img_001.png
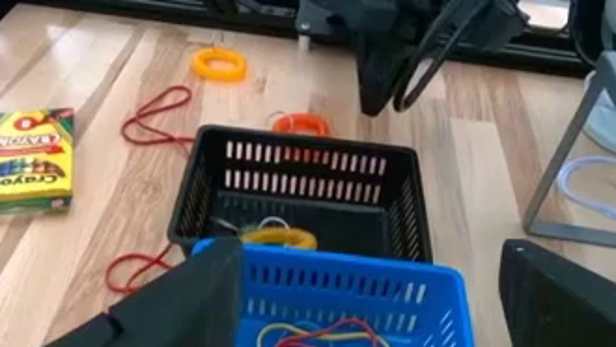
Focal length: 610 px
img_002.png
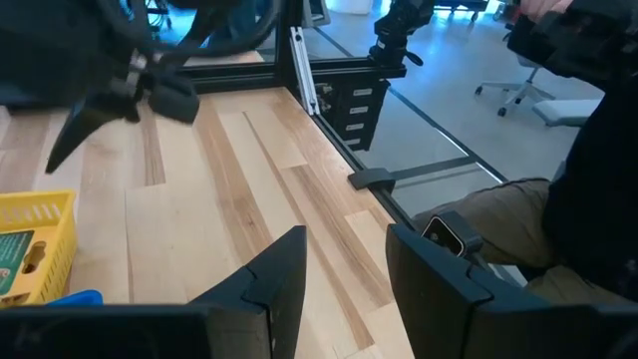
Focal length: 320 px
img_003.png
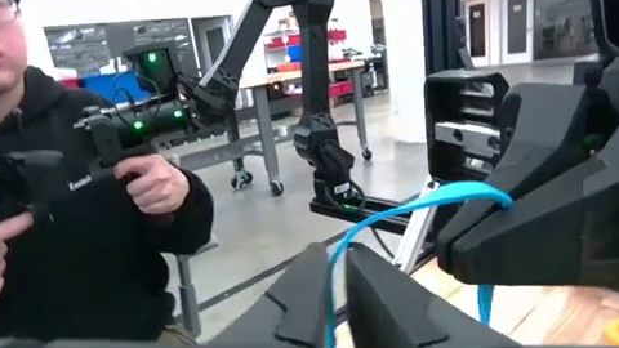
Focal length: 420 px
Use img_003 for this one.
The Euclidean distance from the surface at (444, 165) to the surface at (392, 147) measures 428.4 cm.
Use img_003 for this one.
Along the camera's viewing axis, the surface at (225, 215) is 333.3 cm out.
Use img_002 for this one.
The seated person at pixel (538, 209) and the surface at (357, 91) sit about 45.8 cm from each other.
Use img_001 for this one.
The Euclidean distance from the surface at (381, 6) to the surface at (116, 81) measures 27.4 cm.
